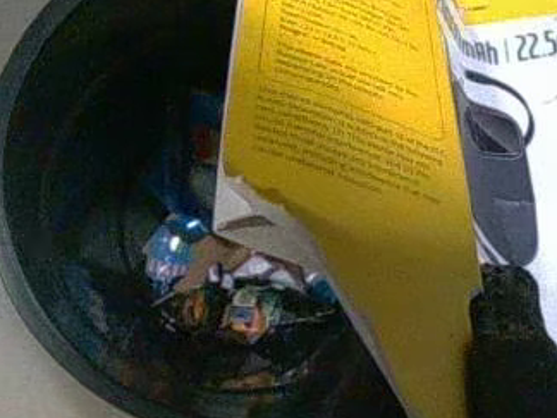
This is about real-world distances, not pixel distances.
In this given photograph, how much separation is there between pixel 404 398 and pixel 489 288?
34mm

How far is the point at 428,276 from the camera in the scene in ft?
0.286

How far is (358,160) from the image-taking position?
0.316 feet

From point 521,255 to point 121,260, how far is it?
1.383 ft

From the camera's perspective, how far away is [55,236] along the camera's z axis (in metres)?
0.422

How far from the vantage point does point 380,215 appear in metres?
0.091

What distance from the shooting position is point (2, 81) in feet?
1.114

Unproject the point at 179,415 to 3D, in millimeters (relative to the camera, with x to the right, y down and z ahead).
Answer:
(-50, 106, 357)

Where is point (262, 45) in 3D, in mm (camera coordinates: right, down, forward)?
(-2, -23, 102)

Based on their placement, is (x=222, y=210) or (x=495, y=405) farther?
(x=222, y=210)

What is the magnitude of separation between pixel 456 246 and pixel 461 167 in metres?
0.019

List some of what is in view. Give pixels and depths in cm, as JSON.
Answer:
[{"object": "black bin", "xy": [57, 138], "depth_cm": 40.3}]

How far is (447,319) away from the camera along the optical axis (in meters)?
0.082

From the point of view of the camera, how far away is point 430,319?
0.080 metres

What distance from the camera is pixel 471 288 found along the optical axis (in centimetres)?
9.1

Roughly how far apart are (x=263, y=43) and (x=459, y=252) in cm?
4.1

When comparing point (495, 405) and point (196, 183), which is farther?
point (196, 183)
